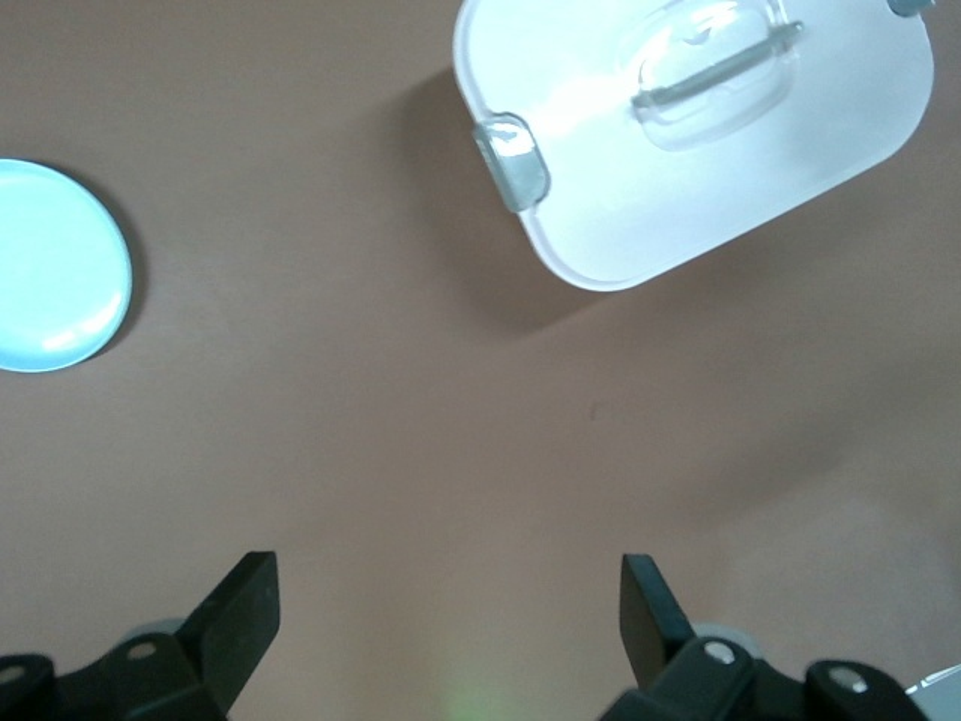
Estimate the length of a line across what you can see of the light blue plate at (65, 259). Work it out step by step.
Real size ≈ 16.8 cm
Edges: (66, 177), (66, 367)
Apparent size = 367 - 177 = 190 px
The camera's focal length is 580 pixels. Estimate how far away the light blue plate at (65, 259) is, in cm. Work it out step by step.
Distance from the camera = focal length × real size / apparent size = 580 × 16.8 / 190 = 51.3 cm
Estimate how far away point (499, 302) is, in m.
0.578
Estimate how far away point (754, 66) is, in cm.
41.2
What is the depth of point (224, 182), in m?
0.530
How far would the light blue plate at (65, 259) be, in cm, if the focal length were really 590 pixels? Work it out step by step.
Distance from the camera = focal length × real size / apparent size = 590 × 16.8 / 190 = 52.2 cm
